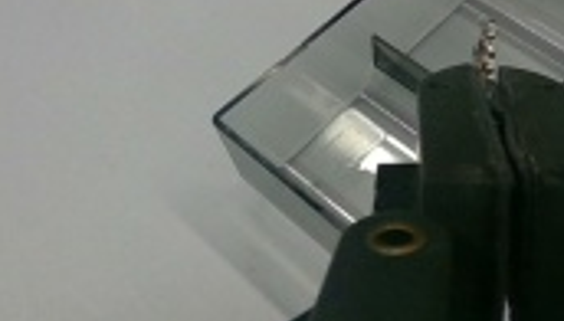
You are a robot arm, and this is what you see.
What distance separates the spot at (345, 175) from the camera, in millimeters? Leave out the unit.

235

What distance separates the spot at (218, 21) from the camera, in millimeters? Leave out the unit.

281

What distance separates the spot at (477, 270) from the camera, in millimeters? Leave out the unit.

79

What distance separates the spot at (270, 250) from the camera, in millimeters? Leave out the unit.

228

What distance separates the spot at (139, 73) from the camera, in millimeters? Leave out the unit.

274

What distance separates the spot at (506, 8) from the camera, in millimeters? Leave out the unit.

255

